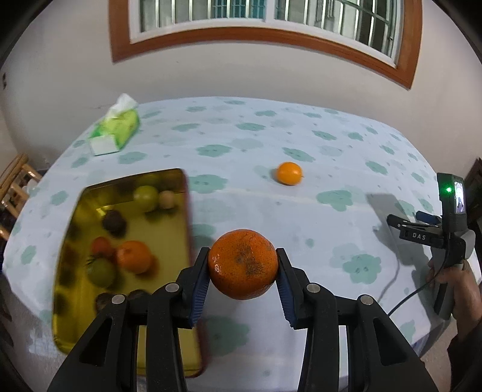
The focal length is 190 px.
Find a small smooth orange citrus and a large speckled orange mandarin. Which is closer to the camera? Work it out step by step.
Small smooth orange citrus: pixel (289, 172), depth ≈ 27.0 cm
Large speckled orange mandarin: pixel (242, 264), depth ≈ 9.2 cm
Depths: 9.2 < 27.0
Answer: large speckled orange mandarin
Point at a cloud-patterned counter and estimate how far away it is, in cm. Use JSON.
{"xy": [346, 169], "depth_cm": 32.8}
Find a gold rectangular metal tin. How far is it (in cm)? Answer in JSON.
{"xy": [161, 266], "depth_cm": 19.4}
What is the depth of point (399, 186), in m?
0.309
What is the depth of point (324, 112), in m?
0.534
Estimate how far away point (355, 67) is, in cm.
54.3
